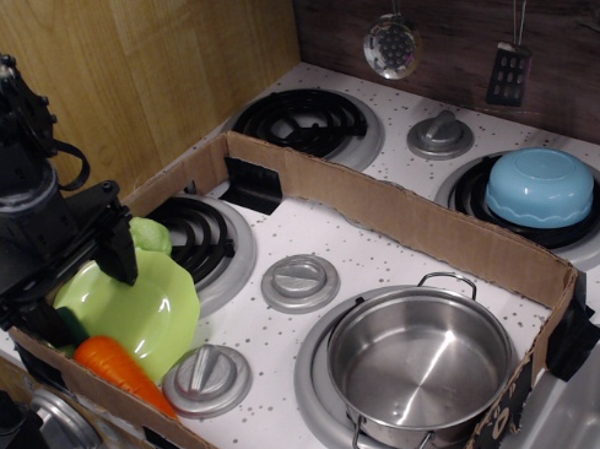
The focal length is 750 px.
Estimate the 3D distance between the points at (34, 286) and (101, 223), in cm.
5.2
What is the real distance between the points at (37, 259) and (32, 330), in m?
0.042
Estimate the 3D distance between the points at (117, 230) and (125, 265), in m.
0.029
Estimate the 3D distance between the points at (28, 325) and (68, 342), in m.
0.038
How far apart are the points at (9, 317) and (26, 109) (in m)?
0.124
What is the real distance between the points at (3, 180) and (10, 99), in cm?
5.0
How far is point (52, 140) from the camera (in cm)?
37.8
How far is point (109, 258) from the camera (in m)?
0.462
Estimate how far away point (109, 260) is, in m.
0.466
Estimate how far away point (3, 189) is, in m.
0.367
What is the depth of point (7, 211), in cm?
36.8
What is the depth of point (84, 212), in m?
0.428
